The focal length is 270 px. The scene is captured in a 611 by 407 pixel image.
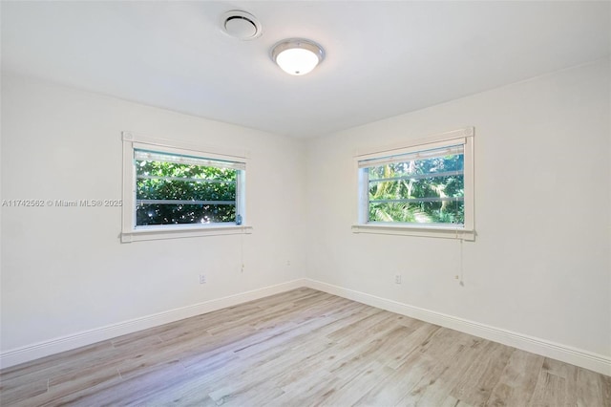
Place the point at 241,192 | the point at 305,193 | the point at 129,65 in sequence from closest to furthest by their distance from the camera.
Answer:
the point at 129,65 → the point at 241,192 → the point at 305,193

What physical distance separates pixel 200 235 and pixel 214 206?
464 millimetres

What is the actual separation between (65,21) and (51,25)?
0.41ft

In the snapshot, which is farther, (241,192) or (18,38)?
(241,192)

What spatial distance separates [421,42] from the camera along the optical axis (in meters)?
1.92

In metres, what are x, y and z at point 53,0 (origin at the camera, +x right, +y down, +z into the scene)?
(-1.43, -1.15, 1.54)

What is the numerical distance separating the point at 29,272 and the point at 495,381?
13.1 ft

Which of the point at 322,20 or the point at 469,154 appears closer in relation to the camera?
the point at 322,20

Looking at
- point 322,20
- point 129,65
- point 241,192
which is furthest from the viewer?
point 241,192

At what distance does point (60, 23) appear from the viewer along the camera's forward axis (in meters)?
1.72

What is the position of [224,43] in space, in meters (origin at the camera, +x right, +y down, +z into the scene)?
(-0.58, -1.14, 1.93)

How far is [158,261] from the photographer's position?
3.13m

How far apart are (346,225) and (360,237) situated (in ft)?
0.99

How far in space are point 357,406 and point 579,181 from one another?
2.52 m

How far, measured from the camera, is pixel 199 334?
112 inches

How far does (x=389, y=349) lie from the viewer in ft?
8.31

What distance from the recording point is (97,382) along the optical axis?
6.80ft

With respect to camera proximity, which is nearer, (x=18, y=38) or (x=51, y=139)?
(x=18, y=38)

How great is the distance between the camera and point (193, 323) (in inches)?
124

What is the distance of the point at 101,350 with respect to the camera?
255cm

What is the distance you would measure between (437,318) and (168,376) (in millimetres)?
2739

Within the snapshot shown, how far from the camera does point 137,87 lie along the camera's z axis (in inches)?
103

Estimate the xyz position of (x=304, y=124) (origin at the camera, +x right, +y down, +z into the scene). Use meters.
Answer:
(-0.02, -1.12, 3.83)
